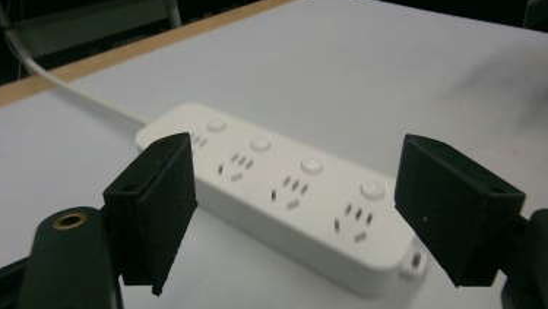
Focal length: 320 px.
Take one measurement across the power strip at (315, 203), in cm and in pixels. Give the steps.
Real size: about 21.5 cm
Edge pixels: (158, 120), (426, 263)
Apparent size = sqrt((426 - 158)^2 + (263 - 120)^2) = 304 px
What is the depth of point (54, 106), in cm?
32.7
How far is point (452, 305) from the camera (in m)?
0.17
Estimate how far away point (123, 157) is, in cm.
26.7
